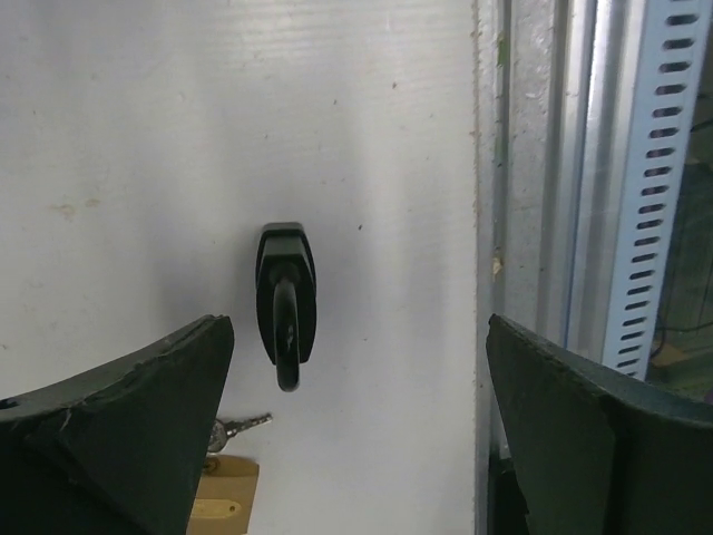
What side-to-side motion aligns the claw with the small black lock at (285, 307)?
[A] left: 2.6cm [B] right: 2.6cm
[A] left: 2.6cm
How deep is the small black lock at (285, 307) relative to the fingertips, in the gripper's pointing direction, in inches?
0.3in
